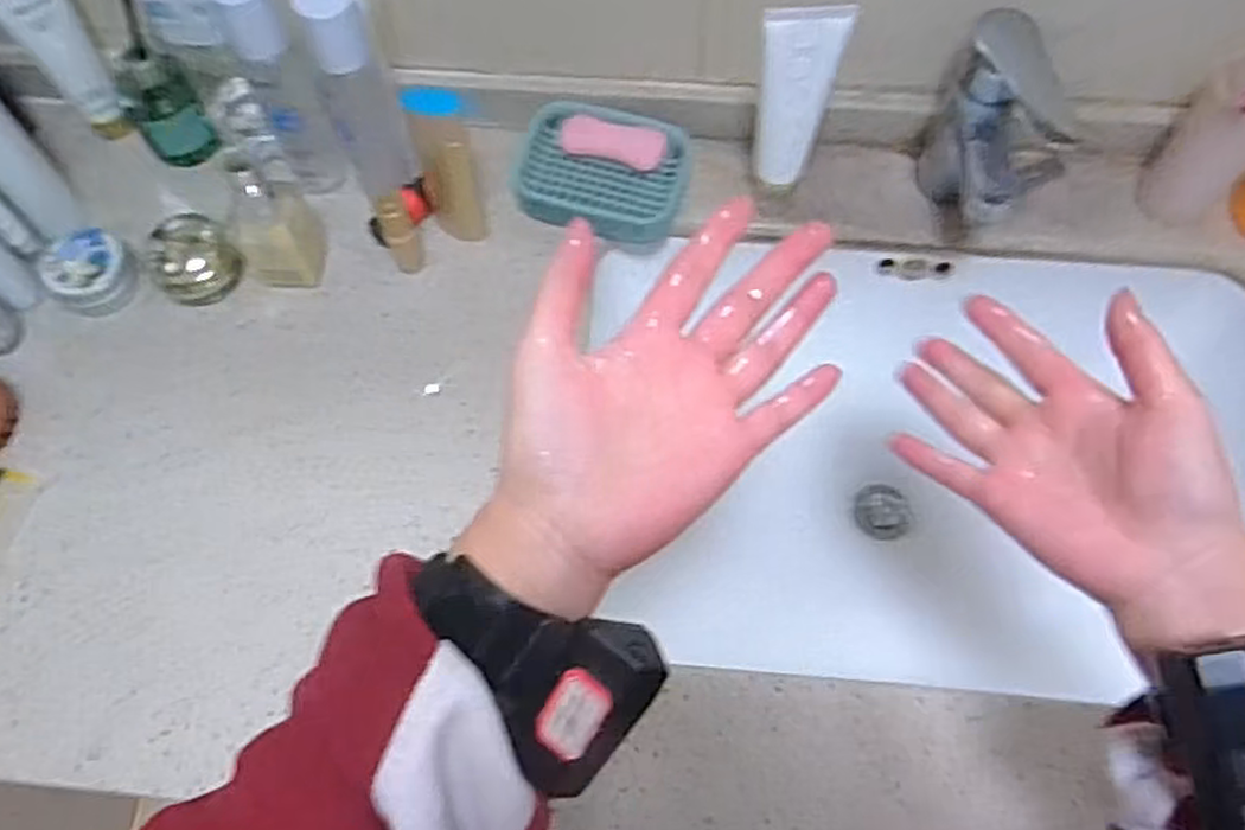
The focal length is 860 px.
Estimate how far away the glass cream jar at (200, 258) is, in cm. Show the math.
Edges: (190, 210), (190, 307)
Real span ≈ 7.9 cm
Span in the image = 307 − 210 = 97 px
Depth = focal length × real span / span in the image = 860 × 7.9 / 97 = 70.0 cm
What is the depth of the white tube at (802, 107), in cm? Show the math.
Edges: (825, 5), (762, 190)
Real span ≈ 14.3 cm
Span in the image = √((825 − 762)² + (190 − 5)²) = 195 px
Depth = focal length × real span / span in the image = 860 × 14.3 / 195 = 63.1 cm
